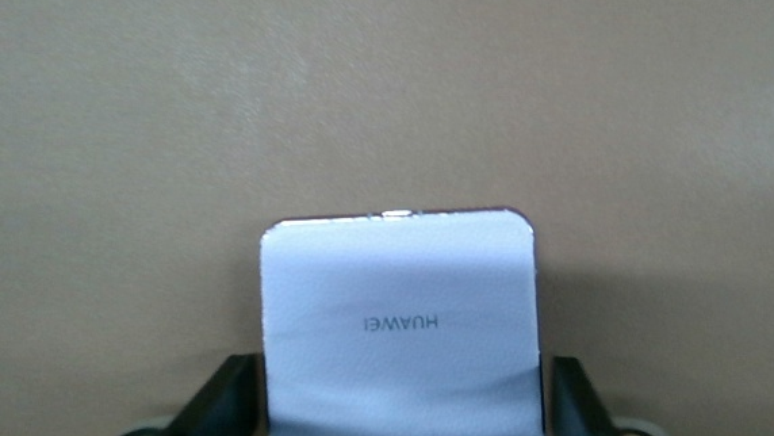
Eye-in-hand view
How far does the pale phone at x=401, y=350 sit from the gripper fingertips?
A: 0.056 m
B: 0.017 m
C: 0.025 m
D: 0.038 m

D: 0.038 m

